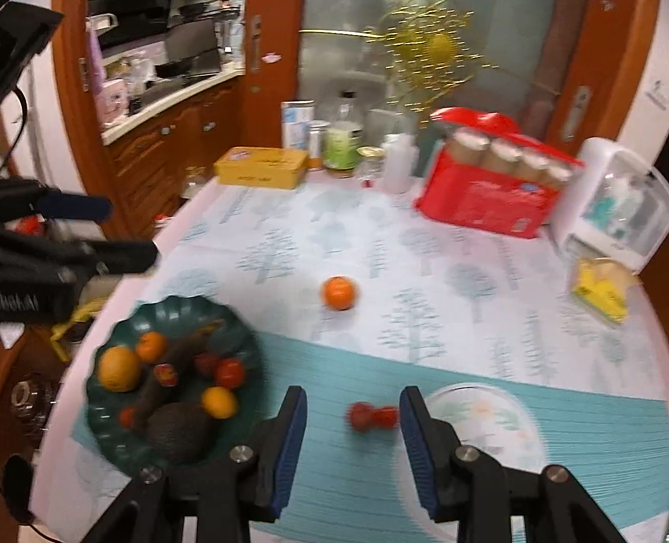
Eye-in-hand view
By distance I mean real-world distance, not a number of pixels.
Between the spot at pixel (485, 114) and the spot at pixel (398, 360), the distance is 0.43 metres.
The z-distance from the camera to the spot at pixel (462, 384) is 0.34 metres.
The depth of the spot at pixel (259, 177) is 0.61 metres.
The estimated depth of the spot at pixel (398, 360) from the camera is 0.37 metres.
